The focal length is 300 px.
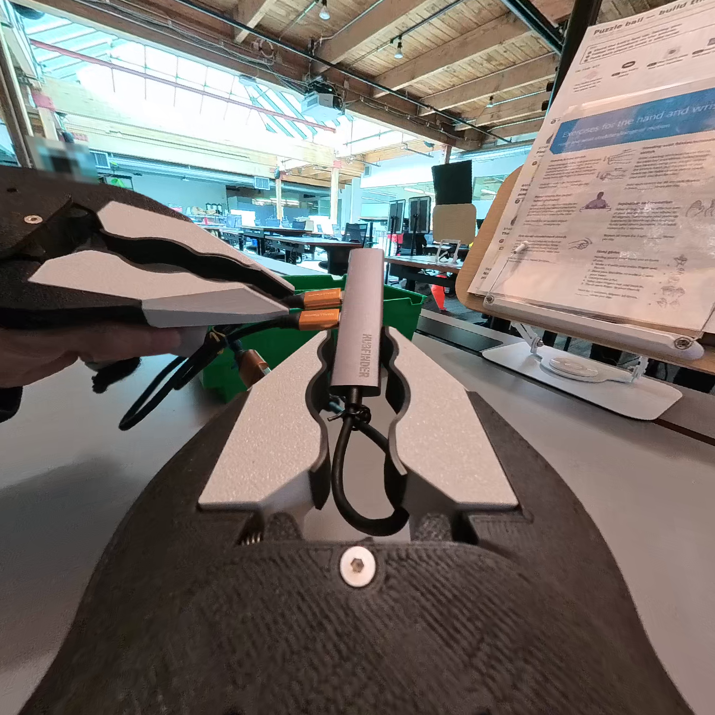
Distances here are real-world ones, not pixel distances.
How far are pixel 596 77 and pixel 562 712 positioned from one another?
65.2 cm

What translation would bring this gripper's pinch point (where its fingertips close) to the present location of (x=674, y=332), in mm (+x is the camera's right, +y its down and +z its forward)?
(309, -10, 139)

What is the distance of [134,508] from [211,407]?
276 mm

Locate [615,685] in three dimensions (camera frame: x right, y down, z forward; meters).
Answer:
(0.033, 0.042, 0.039)

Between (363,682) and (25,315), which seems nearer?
(363,682)

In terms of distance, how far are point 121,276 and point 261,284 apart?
0.197 feet

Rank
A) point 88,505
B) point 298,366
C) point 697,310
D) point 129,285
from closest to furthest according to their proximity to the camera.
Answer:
point 298,366, point 129,285, point 88,505, point 697,310

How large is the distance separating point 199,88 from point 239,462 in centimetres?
710.2

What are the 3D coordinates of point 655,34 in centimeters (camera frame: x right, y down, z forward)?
(38.5, -41.7, 38.7)

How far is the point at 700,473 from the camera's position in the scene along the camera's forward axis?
0.883 ft

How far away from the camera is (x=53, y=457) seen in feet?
0.774

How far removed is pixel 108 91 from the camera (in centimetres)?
469.9

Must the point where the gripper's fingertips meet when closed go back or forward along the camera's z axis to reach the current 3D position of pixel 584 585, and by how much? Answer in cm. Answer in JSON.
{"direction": "back", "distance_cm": 10.2}

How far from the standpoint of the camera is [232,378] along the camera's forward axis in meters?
0.304

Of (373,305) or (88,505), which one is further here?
(88,505)

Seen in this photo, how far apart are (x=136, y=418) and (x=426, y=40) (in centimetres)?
623.7

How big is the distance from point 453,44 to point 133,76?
4.777 meters

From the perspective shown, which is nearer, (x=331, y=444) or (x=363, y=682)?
(x=363, y=682)

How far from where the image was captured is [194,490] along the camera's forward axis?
6.5cm

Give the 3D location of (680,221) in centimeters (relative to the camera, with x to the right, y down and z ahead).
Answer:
(33.7, -14.2, 31.3)

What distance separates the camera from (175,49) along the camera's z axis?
381.7 cm

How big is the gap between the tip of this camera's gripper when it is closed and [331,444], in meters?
0.154

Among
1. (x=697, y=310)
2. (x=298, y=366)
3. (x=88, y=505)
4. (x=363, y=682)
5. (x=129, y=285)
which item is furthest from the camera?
(x=697, y=310)

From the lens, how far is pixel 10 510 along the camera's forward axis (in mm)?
192

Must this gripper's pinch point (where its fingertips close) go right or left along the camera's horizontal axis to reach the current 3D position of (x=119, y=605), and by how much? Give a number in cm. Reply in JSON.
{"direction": "left", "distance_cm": 3.8}

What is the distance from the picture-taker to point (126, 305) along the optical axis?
4.95 inches

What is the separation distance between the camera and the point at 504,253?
0.428 meters
